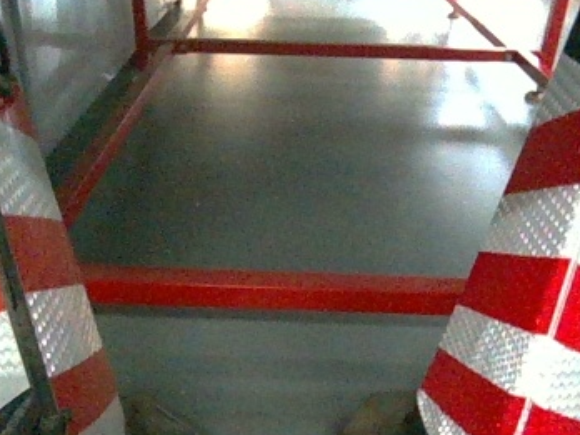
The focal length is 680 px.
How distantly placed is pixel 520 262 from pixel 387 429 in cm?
33.9

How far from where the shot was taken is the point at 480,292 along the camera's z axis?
0.643 m

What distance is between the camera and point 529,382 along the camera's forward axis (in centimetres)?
56.6

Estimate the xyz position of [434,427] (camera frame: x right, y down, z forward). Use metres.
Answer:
(0.152, 0.223, 0.703)

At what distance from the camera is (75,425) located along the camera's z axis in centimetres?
53.2

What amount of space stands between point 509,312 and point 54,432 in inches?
21.50

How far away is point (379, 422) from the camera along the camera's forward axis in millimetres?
835

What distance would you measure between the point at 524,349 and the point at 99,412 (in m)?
0.376

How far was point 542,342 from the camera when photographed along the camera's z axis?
55.2 centimetres

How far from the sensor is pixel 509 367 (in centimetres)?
58.2

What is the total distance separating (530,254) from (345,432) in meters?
0.374

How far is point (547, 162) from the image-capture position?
559 mm

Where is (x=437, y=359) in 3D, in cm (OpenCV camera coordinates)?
(15.8, 15.3, 72.1)

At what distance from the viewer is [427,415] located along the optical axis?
721mm
